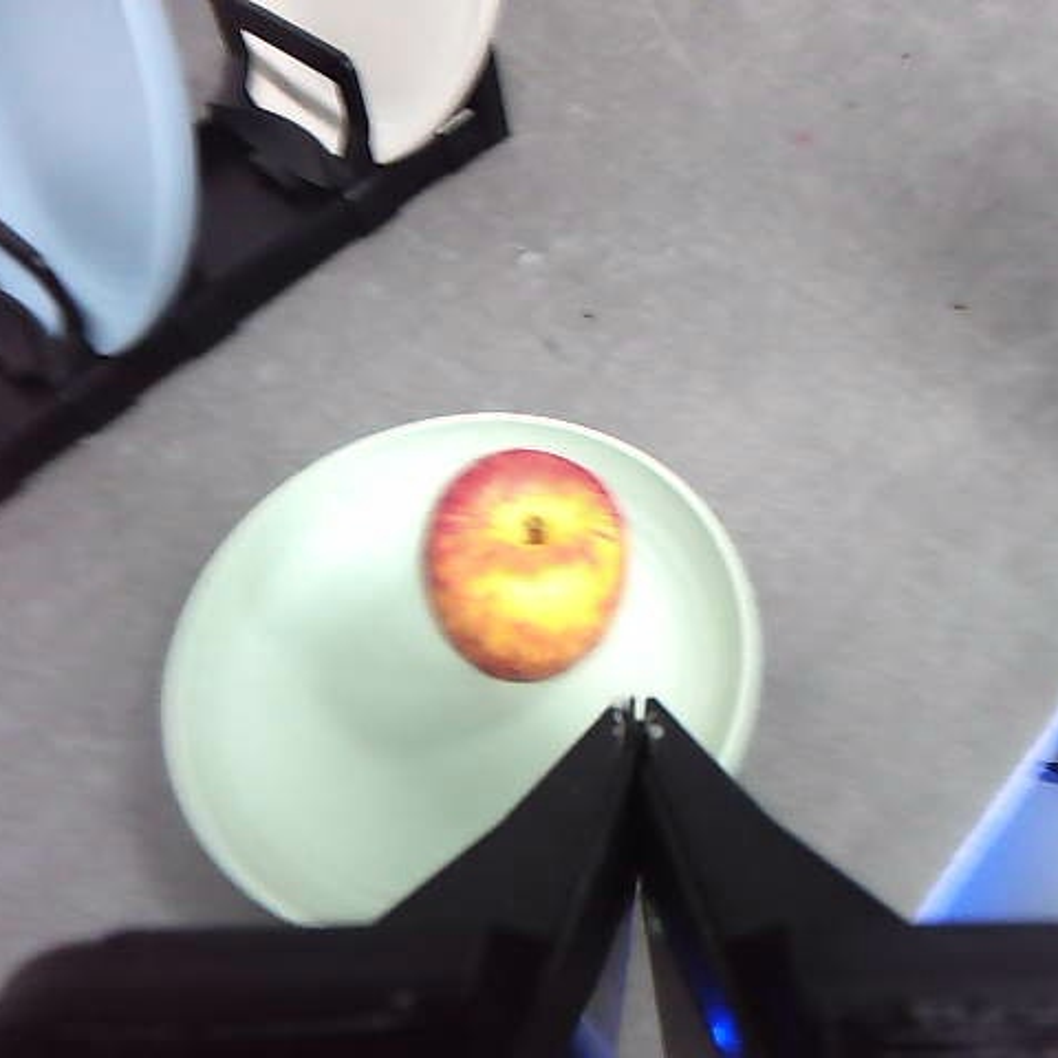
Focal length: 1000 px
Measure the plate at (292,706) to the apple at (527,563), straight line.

112 millimetres

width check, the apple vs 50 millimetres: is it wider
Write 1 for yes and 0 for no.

1

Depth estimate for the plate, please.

356 millimetres

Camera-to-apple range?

312 millimetres

